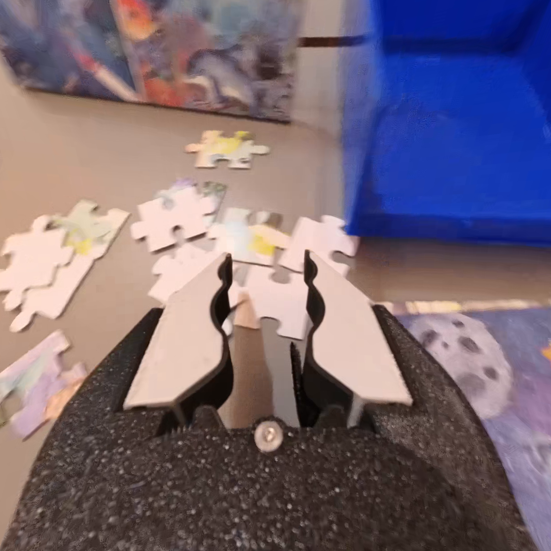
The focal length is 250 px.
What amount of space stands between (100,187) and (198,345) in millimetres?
214

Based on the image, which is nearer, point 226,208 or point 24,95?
point 226,208

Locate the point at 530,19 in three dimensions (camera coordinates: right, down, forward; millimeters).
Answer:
(259, -260, 258)

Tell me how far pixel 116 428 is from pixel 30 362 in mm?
163

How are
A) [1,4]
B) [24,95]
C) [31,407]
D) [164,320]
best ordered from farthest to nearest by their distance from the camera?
1. [24,95]
2. [1,4]
3. [31,407]
4. [164,320]

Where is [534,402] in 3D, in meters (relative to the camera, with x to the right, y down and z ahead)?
(0.149, 0.073, 0.143)

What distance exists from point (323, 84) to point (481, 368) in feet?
0.952

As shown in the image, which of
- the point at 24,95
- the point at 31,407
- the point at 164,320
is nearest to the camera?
the point at 164,320

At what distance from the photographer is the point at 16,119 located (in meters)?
0.248

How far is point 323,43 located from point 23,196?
1.146 ft

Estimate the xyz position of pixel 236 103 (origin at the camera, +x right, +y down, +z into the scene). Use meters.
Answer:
(-0.037, -0.163, 0.234)

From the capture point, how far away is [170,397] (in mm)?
62

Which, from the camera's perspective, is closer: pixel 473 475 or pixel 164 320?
pixel 473 475

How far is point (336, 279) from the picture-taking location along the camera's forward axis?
0.353 ft

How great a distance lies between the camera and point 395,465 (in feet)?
0.154

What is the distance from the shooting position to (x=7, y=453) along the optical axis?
0.139m

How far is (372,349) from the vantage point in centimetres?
7.5

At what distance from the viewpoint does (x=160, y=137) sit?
23.6cm

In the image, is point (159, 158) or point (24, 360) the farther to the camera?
point (159, 158)

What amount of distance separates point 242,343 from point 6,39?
0.365 metres

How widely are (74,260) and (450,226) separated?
0.260 m

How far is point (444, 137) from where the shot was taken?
226 millimetres

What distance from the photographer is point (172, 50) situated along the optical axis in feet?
0.704
